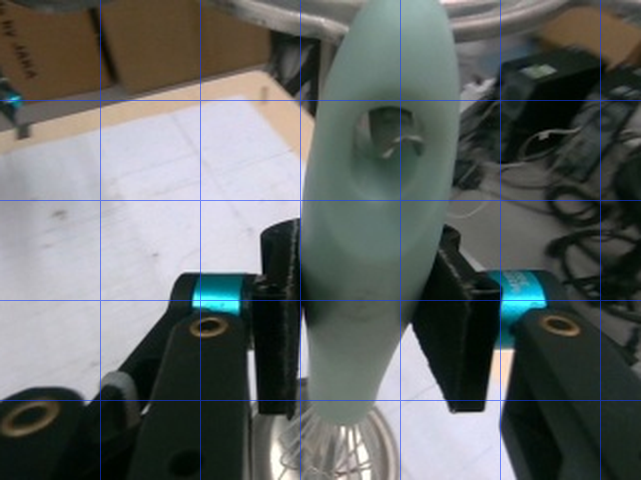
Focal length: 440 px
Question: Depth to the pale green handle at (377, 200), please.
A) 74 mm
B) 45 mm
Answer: A

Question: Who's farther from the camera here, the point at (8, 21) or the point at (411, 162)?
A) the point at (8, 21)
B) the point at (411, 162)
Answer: A

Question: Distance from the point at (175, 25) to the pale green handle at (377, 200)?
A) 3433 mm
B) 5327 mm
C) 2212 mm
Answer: C

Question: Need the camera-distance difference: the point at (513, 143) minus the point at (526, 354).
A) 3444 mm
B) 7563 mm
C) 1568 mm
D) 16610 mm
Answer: C

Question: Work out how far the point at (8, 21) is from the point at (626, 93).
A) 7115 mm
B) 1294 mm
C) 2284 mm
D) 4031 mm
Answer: C

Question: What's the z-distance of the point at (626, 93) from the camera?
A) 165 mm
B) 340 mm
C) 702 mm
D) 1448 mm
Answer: D

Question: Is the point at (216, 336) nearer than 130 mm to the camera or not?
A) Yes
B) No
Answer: A

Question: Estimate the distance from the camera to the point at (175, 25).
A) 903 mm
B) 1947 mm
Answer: B

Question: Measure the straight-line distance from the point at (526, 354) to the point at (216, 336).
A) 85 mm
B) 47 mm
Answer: B

